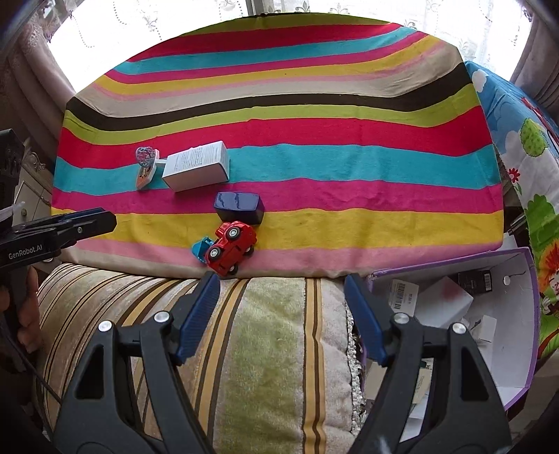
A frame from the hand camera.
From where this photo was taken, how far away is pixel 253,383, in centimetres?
10.2 centimetres

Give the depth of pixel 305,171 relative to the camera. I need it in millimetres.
263 millimetres

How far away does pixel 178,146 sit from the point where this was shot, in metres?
0.326 metres

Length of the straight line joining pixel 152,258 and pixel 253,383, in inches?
7.7 inches

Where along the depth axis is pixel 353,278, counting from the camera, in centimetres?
10.7 centimetres

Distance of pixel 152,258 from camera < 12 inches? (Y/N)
Y

